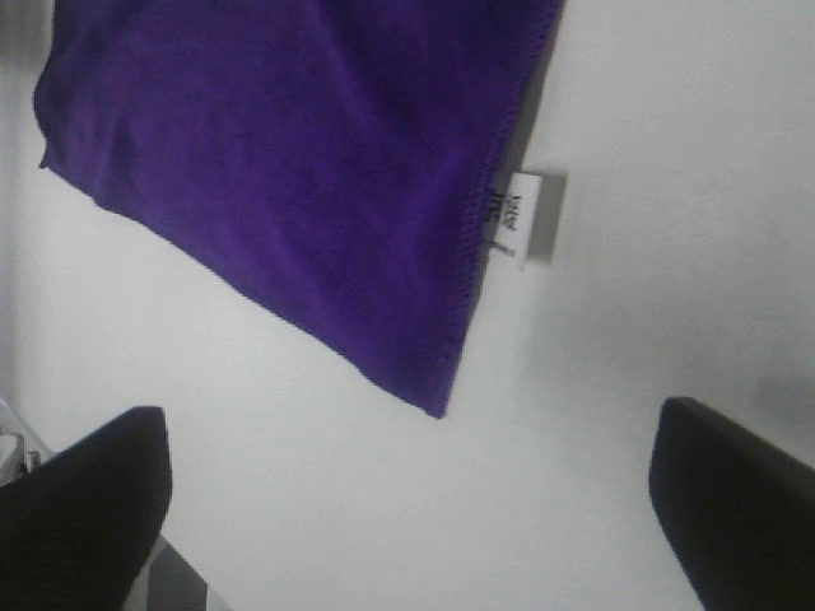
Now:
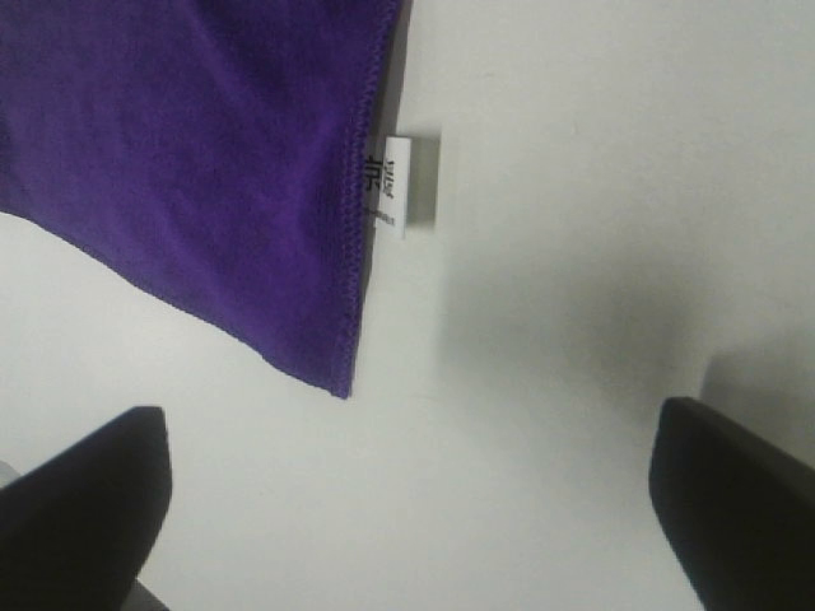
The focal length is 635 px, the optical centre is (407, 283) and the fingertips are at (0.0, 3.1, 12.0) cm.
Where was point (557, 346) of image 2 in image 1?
[646, 376]
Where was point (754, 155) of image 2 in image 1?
out of view
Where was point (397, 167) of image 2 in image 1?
[524, 202]
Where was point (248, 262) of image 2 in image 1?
[357, 280]
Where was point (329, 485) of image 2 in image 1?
[411, 500]
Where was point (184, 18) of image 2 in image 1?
[322, 48]
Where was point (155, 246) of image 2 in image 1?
[263, 257]
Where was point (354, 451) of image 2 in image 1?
[442, 469]
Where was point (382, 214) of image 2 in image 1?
[500, 245]
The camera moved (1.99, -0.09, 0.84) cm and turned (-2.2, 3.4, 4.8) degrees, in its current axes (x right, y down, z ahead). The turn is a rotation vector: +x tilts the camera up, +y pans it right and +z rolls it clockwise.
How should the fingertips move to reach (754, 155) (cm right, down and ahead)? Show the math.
Match in image 1: out of view, so can't triangulate
Depth ≈ 11.4 cm
Right of the camera = (x − centre x) × depth / focal length = (754 − 407) × 11.4 / 635 = 6.2 cm
Down from the camera = (y − centre y) × depth / focal length = (155 − 283) × 11.4 / 635 = -2.3 cm
From the fingertips = (right, down, depth) − fingertips = (6.2, -2.3, 11.4) − (0.0, 3.1, 12.0) = (6.2, -5.4, -0.6) cm
If I closed now, would that point be between the fingertips? no
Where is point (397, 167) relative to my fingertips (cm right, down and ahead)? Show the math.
Match in image 1: (524, 202)
Lens distortion: small
With the camera's turn undone = (524, 202) rotated by (2.2, -3.4, -4.8) degrees = (478, 170)
Shift in x = 478 − 397 = 81 px
Pixels from centre = 478 − 407 = 71 px
Depth = (focal length × move right − pixels from centre × move ahead) / shift = (635 × 1.99 − 71 × 0.84) / 81 = (1263.65 − 59.64) / 81 = 1204.01 / 81 = 14.9 cm
Right of the camera = (x − centre x) × depth / focal length = (397 − 407) × 14.9 / 635 = -0.2 cm
Down from the camera = (y − centre y) × depth / focal length = (167 − 283) × 14.9 / 635 = -2.7 cm
From the fingertips = (right, down, depth) − fingertips = (-0.2, -2.7, 14.9) − (0.0, 3.1, 12.0) = (-0.2, -5.8, 2.9) cm
If I closed now, would that point be between the fingertips? no
